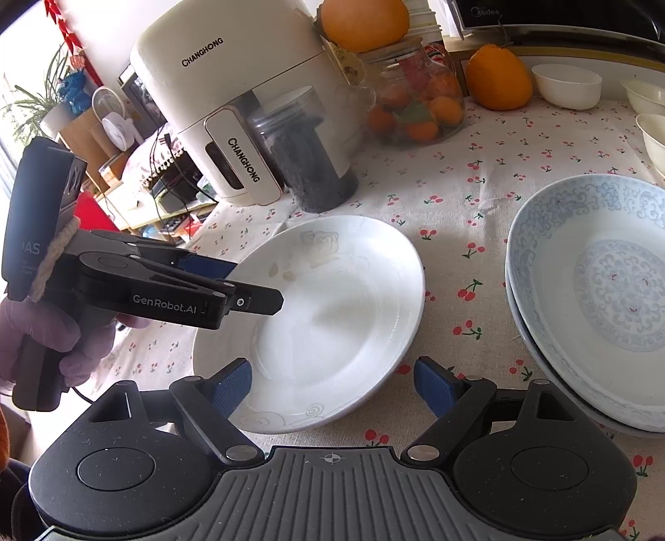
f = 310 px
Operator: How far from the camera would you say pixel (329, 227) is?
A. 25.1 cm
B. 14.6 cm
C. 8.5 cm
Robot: A. 25.1 cm
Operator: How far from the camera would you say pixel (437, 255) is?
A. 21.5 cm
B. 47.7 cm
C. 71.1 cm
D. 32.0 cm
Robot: A. 21.5 cm
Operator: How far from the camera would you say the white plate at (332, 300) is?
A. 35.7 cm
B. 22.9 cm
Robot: B. 22.9 cm
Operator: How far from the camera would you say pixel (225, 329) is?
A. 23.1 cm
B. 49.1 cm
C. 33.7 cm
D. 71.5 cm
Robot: A. 23.1 cm
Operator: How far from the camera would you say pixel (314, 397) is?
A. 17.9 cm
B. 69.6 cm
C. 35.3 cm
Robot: A. 17.9 cm
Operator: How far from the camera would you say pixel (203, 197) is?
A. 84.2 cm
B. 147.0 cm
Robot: A. 84.2 cm
